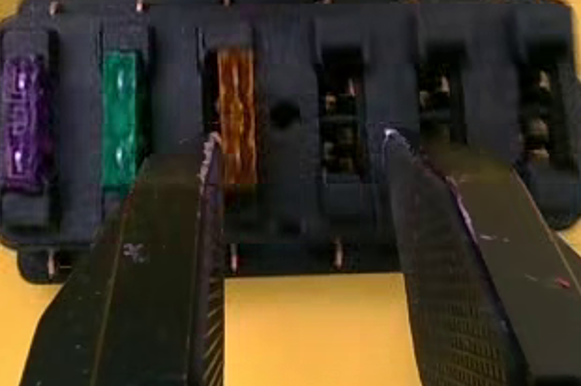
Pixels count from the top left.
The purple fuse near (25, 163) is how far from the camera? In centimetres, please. 10.5 cm
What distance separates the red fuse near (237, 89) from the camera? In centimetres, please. 10.8 cm
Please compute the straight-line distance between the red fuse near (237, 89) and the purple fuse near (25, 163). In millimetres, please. 32 mm
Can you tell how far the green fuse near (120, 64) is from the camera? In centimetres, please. 10.7 cm
